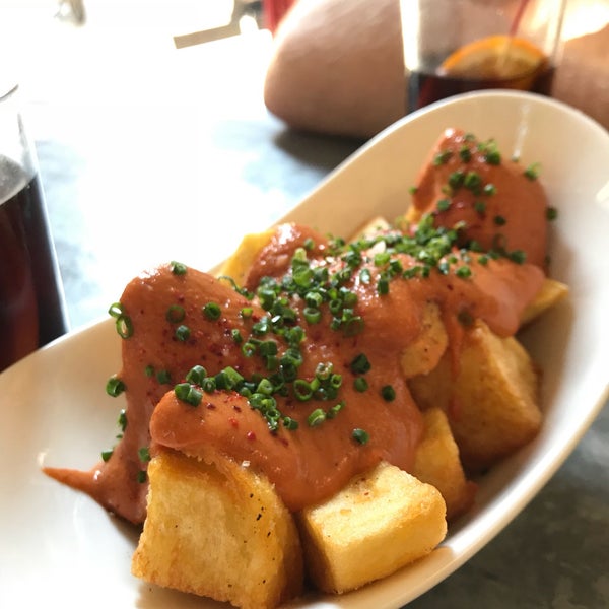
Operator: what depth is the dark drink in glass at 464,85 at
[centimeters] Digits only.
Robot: 52.4
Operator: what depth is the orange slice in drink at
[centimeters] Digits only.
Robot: 52.0
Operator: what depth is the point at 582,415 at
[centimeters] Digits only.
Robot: 37.3
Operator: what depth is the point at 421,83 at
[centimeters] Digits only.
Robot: 54.0
